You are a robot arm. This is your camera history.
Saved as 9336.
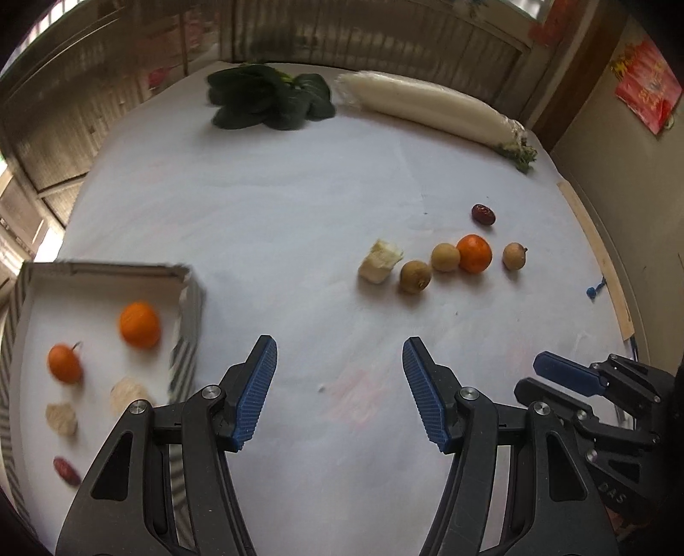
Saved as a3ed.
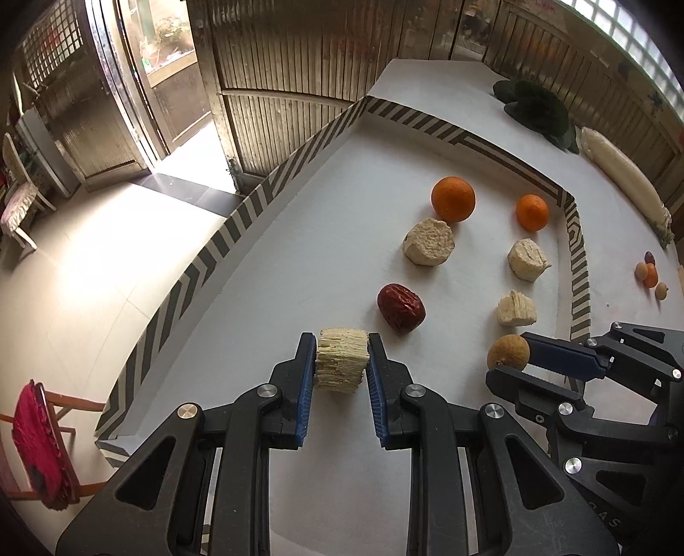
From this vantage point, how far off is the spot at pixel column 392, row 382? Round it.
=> 8 centimetres
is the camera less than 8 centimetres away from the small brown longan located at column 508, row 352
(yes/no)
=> no
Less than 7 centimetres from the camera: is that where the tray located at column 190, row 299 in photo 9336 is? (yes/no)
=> no
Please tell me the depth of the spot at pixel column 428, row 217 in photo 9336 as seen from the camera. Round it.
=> 24 centimetres
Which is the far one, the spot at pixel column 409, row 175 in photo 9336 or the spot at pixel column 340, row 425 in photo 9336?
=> the spot at pixel column 409, row 175 in photo 9336
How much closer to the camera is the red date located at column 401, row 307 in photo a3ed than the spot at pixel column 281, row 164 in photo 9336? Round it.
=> 11 centimetres
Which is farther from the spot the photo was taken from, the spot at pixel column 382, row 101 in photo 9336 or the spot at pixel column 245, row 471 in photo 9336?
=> the spot at pixel column 382, row 101 in photo 9336
